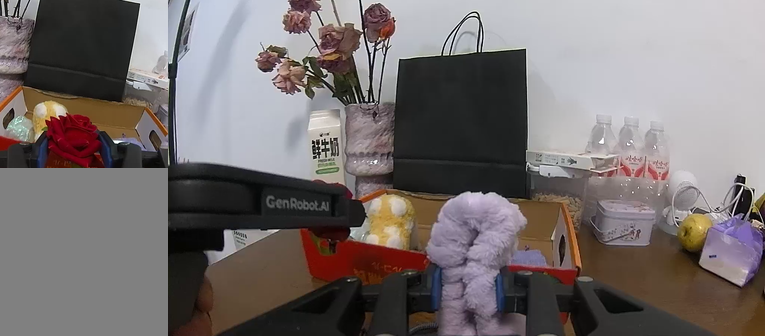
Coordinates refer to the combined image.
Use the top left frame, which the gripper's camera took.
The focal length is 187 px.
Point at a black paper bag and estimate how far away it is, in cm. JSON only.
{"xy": [84, 45], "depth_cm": 44.4}
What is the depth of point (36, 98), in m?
0.455
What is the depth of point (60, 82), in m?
0.468
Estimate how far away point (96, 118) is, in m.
0.465
